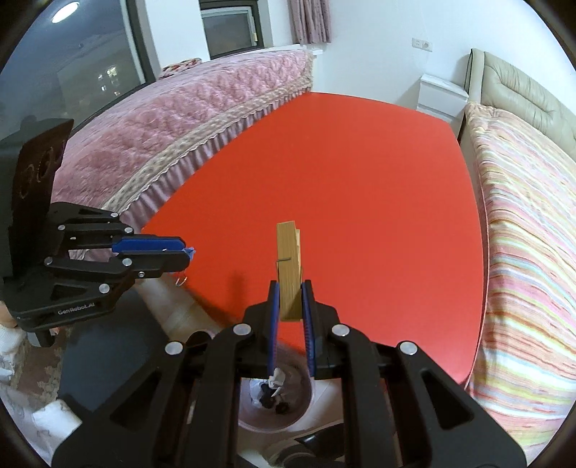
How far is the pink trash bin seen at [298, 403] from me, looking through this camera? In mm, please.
467 millimeters
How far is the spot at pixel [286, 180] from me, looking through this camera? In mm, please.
360 millimeters
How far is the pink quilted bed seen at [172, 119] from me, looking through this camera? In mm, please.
353 millimeters
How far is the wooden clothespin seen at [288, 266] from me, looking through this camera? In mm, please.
124 millimeters
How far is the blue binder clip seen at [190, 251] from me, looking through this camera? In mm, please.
161 millimeters
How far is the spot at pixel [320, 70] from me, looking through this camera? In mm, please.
1624 millimeters
